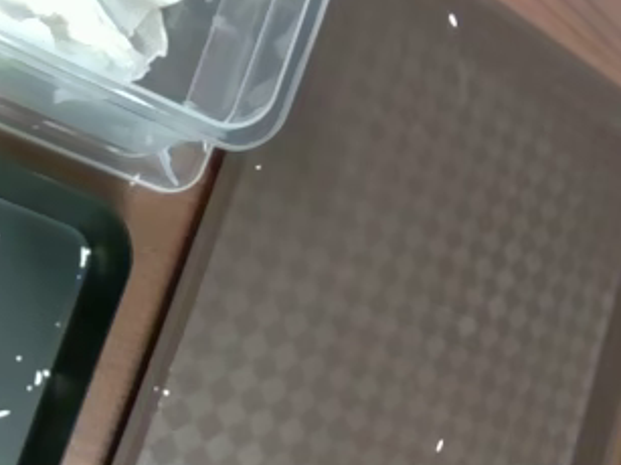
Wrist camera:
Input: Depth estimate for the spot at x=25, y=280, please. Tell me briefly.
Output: Depth: 0.273 m.
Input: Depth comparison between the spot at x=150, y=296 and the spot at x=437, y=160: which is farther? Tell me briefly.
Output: The spot at x=437, y=160 is the farther one.
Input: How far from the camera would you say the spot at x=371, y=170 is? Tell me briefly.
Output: Close to 0.367 m.
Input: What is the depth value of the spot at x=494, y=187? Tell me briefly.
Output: Roughly 0.410 m from the viewpoint.
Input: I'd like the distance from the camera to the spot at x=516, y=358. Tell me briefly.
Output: The depth is 0.411 m.
